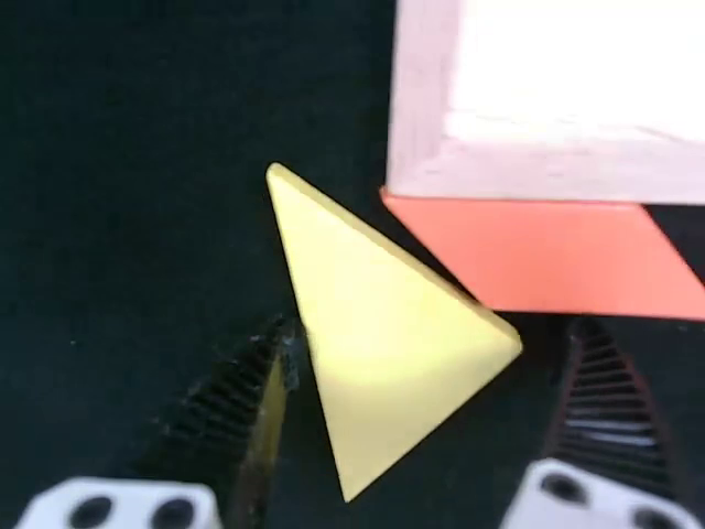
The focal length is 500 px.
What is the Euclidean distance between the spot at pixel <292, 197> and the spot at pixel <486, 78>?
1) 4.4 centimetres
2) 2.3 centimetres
1) 4.4 centimetres
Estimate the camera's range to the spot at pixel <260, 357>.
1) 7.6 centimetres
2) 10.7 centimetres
2) 10.7 centimetres
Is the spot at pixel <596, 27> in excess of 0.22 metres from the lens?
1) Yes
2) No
2) No
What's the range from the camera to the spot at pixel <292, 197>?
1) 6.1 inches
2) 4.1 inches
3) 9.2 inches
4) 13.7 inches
2) 4.1 inches
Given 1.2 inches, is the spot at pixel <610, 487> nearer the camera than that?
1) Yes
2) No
2) No
